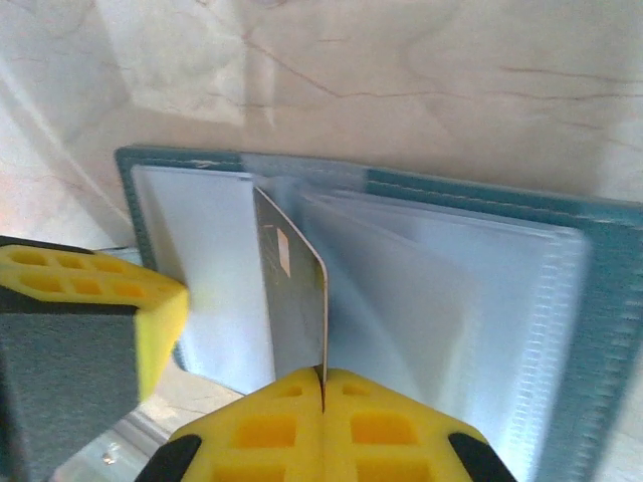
> Tell me the distance from the viewpoint to the spot at pixel (74,363). I need it in centimeters.
10.6cm
> Need to know the nearer one: the spot at pixel (267,420) or the spot at pixel (550,394).
the spot at pixel (267,420)
> What depth does the camera see the spot at pixel (483,83) at in centimeters?
7.8cm
> Find the depth of the spot at pixel (605,83). I need it in centimeters.
6.9cm
> Find the distance between the spot at pixel (505,203) and the camera. I need it in centimeters.
8.1cm
> Tell me the distance from the viewpoint to the spot at pixel (487,189). I need it in centimeters.
8.3cm
> In three-dimensional space, how far apart are the spot at pixel (550,394) and the spot at pixel (505,203) in centimeters?
4.7cm
> distance from the spot at pixel (487,189) to the spot at pixel (74,363) in centimeters?
11.3cm
